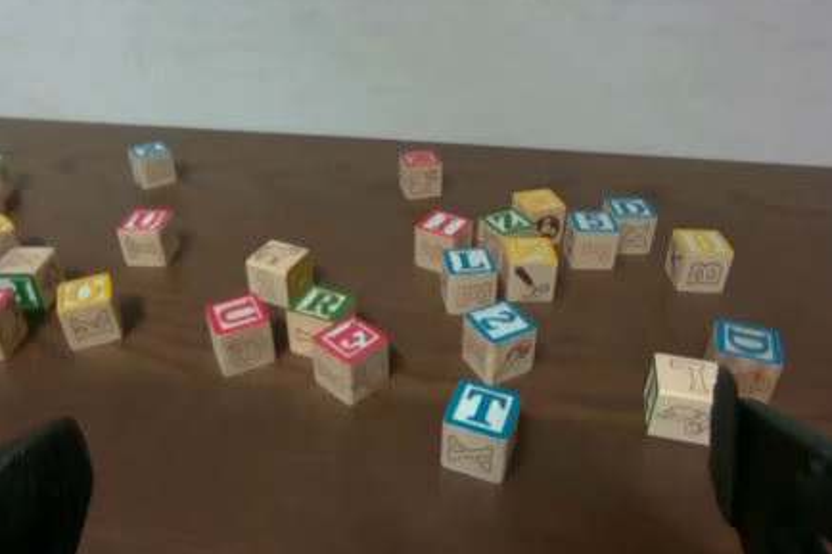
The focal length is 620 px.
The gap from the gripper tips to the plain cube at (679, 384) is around 9.7 inches.
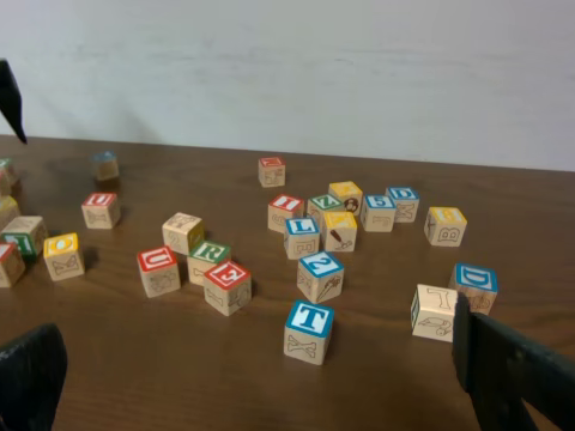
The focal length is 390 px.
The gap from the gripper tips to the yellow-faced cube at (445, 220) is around 14.2 inches.
